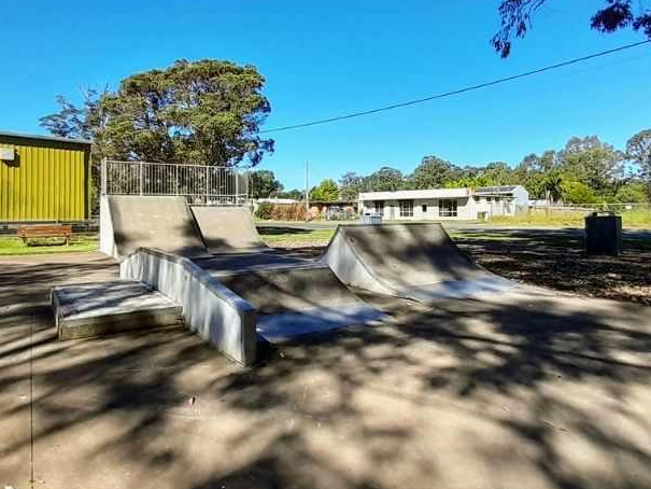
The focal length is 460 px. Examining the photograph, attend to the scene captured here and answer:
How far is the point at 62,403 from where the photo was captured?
10.9 feet

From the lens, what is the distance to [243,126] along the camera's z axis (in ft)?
89.2

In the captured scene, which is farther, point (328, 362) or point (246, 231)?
point (246, 231)

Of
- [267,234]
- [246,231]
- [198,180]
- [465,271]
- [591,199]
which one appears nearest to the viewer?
[465,271]

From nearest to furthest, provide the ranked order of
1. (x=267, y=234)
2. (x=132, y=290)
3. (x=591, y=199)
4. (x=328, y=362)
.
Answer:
(x=328, y=362) → (x=132, y=290) → (x=267, y=234) → (x=591, y=199)

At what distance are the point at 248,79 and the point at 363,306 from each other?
24007 mm

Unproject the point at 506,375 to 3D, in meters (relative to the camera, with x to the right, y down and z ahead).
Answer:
(1.48, 1.04, 3.96)

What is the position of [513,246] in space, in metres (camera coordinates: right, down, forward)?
(6.10, -0.06, 15.17)

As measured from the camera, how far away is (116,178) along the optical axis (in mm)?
15677

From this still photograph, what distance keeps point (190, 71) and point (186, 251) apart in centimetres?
1910

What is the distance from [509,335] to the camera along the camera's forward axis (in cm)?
503

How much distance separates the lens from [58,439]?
2839mm

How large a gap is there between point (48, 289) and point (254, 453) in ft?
20.4

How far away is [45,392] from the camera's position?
138 inches

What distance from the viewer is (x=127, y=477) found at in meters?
2.50

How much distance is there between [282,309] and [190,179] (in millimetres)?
12997

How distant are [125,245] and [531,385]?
10.4 m

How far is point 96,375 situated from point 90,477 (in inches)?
60.1

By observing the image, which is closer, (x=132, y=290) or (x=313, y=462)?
(x=313, y=462)

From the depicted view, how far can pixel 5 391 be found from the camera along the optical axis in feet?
11.5

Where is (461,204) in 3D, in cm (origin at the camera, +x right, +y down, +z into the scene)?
(1541, -498, 5257)

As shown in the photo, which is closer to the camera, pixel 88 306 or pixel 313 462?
pixel 313 462

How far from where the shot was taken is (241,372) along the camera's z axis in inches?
157
